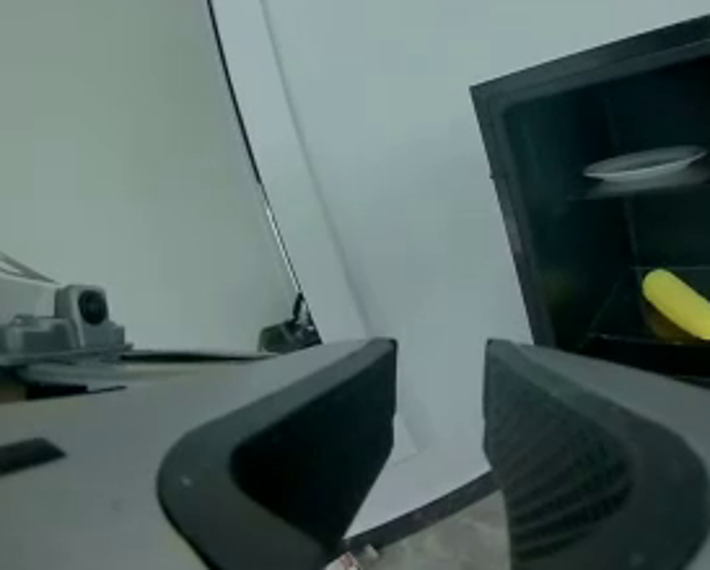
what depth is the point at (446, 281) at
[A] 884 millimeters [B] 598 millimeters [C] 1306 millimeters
A
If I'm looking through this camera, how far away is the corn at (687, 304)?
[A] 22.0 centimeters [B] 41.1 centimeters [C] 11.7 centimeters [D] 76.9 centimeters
B
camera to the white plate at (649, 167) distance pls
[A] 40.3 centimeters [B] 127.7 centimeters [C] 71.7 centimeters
A
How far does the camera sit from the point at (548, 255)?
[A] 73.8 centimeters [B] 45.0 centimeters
B
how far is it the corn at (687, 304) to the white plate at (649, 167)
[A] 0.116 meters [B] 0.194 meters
B
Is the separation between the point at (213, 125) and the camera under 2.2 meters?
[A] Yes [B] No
A
